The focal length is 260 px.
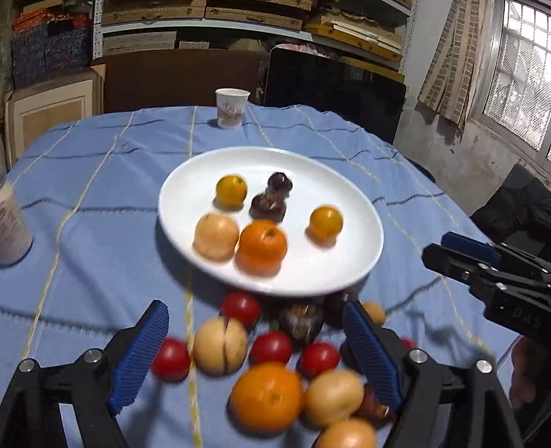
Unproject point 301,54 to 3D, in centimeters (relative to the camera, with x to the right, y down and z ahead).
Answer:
(15.4, -90.1, 115.0)

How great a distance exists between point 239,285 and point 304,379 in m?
0.090

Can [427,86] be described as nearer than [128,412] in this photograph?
No

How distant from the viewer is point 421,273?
0.286 metres

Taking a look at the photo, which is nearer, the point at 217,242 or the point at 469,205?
the point at 217,242

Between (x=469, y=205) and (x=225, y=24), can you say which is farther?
(x=469, y=205)

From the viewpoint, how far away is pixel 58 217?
0.231 m

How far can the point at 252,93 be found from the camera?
128.8cm

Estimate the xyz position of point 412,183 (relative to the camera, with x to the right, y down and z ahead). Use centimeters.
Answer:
(28.5, -8.5, 47.4)

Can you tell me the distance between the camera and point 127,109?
1.078 meters

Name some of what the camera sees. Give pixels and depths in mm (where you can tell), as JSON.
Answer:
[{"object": "black screen", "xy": [334, 87], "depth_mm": 1323}, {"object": "white plate", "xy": [342, 196], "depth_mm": 351}, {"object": "pale round fruit", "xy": [216, 235], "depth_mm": 220}, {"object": "paper cup", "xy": [232, 108], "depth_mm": 496}, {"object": "drink can", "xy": [3, 223]}]

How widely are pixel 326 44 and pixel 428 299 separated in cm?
154.1

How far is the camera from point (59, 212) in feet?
0.776

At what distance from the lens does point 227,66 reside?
1.156 metres

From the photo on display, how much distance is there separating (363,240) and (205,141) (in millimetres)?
345

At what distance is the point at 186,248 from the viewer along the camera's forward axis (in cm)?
20.5

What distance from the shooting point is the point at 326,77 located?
4.160ft

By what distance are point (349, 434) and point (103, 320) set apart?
0.206m
